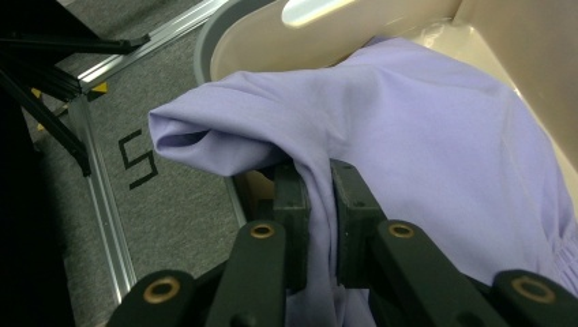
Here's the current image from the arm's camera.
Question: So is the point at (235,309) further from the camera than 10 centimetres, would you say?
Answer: No.

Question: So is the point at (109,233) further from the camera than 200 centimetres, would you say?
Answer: No.

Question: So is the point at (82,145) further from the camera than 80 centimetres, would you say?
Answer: Yes.

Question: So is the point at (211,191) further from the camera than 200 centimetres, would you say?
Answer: No.

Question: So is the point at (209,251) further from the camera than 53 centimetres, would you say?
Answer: Yes.

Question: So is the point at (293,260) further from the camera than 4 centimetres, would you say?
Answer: Yes.

